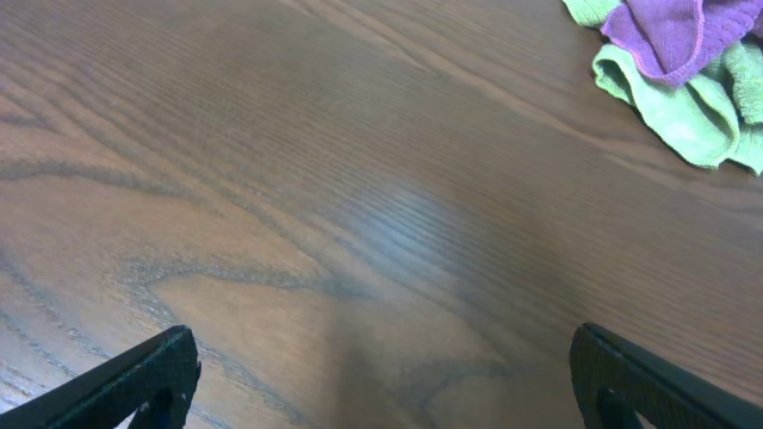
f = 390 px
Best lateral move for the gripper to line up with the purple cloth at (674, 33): right.
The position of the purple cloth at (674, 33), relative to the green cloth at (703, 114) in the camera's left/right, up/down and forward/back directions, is 0.035m left, 0.059m up and 0.014m back.
